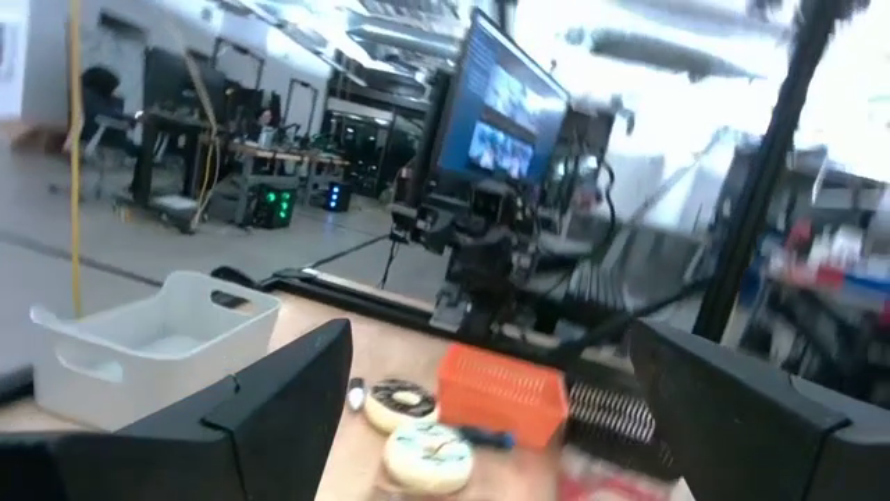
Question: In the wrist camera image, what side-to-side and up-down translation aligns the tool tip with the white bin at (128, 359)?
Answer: Left by 263 mm and down by 142 mm.

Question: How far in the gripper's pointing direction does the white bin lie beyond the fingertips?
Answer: Approx. 205 mm.

